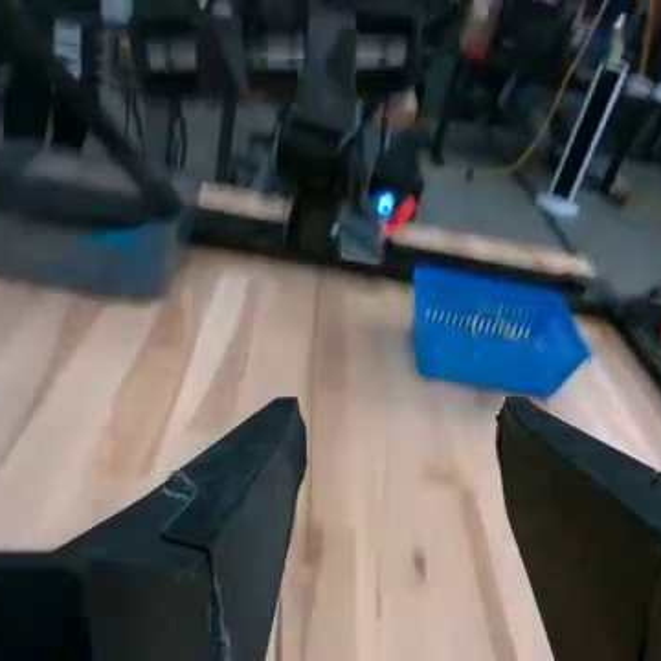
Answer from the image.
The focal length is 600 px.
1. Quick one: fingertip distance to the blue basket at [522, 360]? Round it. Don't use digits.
forty-three centimetres
